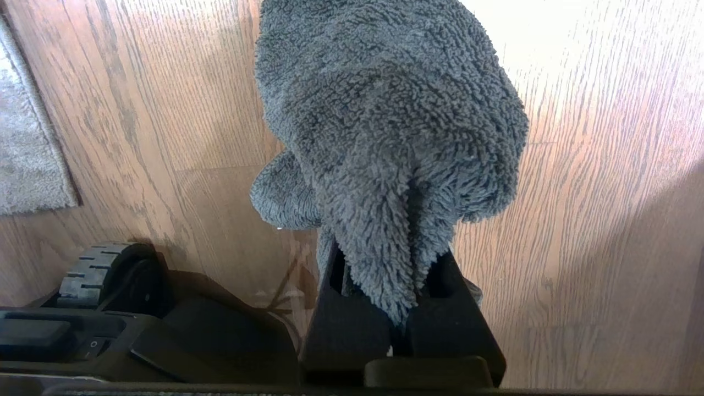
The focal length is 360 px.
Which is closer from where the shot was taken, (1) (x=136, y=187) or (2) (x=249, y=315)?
(1) (x=136, y=187)

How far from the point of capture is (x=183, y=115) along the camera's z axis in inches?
17.76

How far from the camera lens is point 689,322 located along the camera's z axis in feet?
1.870

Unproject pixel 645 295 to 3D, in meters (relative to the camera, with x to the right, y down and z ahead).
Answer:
(0.464, 0.158, 0.550)

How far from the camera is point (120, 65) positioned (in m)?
0.428

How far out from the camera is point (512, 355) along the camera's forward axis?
60.6 centimetres

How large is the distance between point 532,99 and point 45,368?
571mm

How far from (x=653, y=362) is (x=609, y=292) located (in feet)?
0.630

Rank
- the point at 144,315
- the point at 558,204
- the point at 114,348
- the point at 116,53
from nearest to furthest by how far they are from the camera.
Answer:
the point at 114,348 < the point at 144,315 < the point at 116,53 < the point at 558,204

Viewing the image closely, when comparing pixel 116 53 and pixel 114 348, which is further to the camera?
pixel 116 53

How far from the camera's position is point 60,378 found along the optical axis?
0.977 ft

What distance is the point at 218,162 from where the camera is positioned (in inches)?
18.71

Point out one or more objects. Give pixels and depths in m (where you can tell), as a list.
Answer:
- floor (605, 192): 0.481 m
- cloth (385, 120)

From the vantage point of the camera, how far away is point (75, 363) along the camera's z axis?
12.29 inches

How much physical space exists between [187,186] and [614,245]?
0.622m

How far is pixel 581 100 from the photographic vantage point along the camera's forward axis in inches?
17.01

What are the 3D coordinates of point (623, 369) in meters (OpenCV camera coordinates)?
(0.481, 0.309, 0.615)

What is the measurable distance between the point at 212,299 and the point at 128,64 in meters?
0.356
